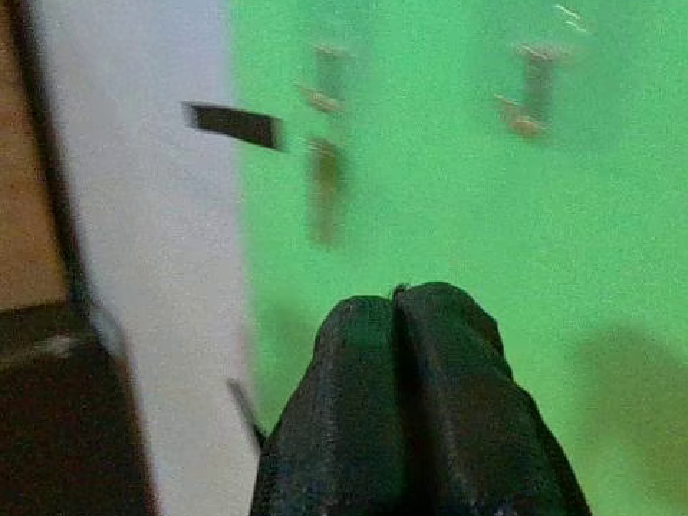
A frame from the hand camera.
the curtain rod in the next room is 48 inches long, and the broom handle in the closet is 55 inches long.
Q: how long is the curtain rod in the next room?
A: 48 inches
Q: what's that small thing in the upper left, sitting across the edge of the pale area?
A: it's a short, dark, flat strip.
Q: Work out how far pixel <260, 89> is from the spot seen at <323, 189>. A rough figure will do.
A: 67 mm.
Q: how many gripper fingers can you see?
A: there are two gripper fingers.
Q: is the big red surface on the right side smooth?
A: the big surface on the right is actually bright green, not red.
